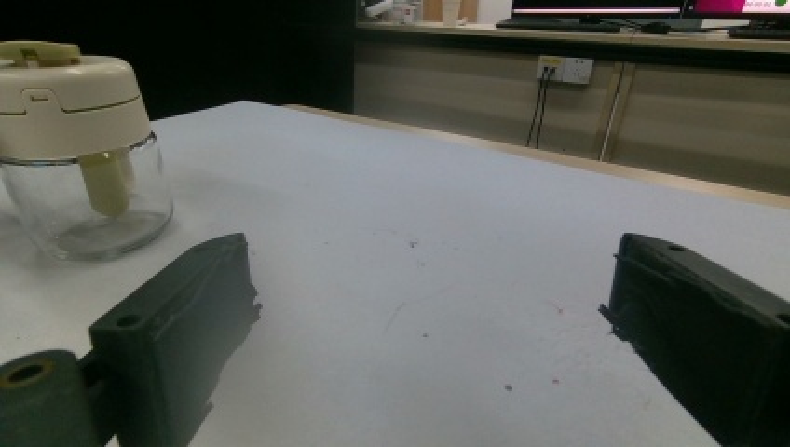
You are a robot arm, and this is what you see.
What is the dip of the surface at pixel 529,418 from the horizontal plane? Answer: About 0 degrees.
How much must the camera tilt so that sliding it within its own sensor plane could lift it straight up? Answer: About 29 degrees.
